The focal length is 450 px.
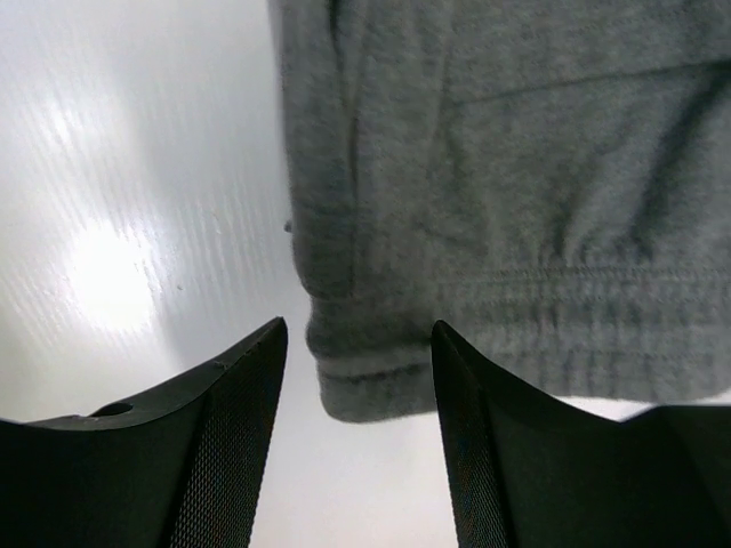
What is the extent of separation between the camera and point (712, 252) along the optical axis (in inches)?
5.84

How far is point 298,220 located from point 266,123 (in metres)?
0.051

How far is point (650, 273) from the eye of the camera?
155mm

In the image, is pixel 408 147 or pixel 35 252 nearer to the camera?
pixel 408 147

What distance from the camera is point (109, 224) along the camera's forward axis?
17.2cm

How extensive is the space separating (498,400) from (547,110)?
0.101 metres

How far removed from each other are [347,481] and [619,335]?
0.210 m

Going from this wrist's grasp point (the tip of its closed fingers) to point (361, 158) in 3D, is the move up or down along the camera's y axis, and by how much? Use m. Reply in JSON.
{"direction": "up", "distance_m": 0.052}

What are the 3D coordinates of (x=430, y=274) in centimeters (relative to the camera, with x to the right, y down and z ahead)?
(1.8, 0.1, 15.1)

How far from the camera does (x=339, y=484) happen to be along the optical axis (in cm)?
29.8

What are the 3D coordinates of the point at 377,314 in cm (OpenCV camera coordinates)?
(0.1, 1.4, 14.6)

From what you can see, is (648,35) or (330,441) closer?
(648,35)

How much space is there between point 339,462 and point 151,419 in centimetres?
24.1

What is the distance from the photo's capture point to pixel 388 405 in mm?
154

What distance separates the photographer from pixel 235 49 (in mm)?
150

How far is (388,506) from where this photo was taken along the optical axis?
12.78 inches

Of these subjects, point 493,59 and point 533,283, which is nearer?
point 493,59

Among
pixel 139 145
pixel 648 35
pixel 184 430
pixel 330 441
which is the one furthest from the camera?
pixel 330 441

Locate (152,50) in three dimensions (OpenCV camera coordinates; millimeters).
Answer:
(-73, -72, 144)

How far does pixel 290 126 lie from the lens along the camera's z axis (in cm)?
12.7

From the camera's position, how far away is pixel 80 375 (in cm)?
20.6

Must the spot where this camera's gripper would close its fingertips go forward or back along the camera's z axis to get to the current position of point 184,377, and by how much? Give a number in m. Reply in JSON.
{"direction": "back", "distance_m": 0.056}

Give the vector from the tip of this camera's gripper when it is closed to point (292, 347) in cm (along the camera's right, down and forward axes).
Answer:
(-3.6, 1.9, 7.6)

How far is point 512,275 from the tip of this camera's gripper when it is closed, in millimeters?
57

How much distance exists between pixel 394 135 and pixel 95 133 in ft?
0.345

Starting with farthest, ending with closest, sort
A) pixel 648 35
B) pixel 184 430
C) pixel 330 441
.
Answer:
pixel 330 441 > pixel 648 35 > pixel 184 430

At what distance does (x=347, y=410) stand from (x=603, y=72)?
0.447 feet
